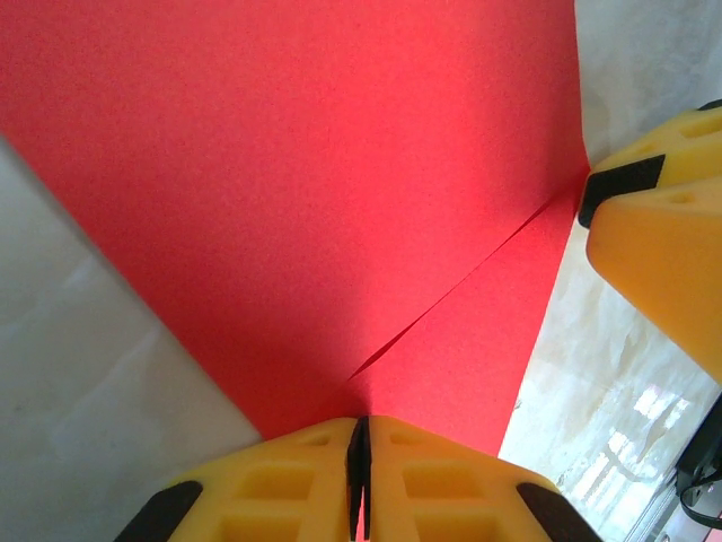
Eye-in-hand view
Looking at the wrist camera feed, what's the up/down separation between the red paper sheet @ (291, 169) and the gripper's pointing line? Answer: up: 5.7 cm
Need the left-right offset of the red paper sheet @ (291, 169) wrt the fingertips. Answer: left: 1.0 cm
